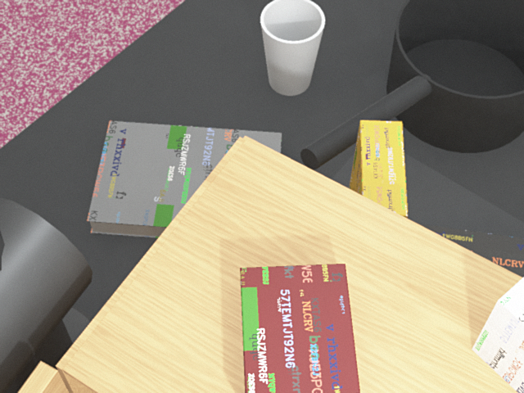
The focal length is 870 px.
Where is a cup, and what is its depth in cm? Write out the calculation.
Pixel: (291, 55)
Edges: (264, 47), (318, 47)
Size in the image = 318 - 264 = 54 px
Actual size ≈ 5.6 cm
Depth = focal length × actual size / size in the image = 870 × 5.6 / 54 = 90.2 cm
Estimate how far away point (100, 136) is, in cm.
93.9
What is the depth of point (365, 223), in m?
0.635
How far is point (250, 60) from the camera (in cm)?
100.0
